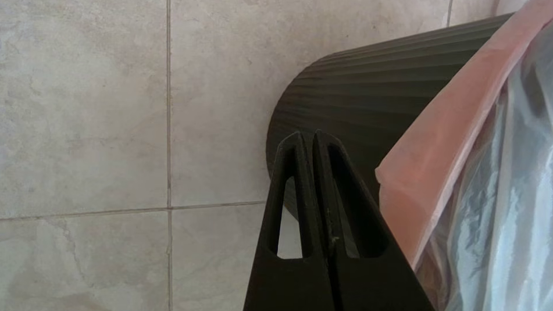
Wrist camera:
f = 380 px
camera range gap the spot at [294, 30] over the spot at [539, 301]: 25.6 cm
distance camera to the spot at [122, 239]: 35.0 cm
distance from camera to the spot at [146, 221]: 35.5 cm
